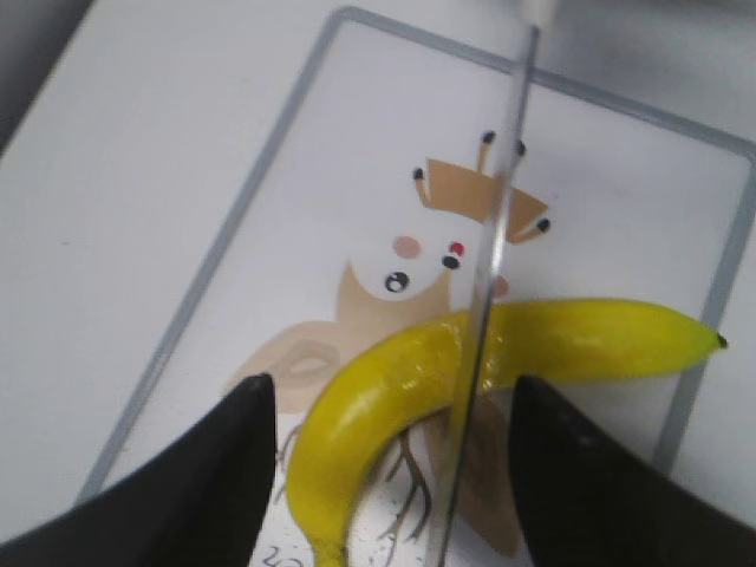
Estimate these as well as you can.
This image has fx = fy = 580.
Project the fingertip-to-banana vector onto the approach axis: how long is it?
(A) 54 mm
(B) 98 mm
(B) 98 mm
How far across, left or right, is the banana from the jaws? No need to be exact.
4 mm to the right
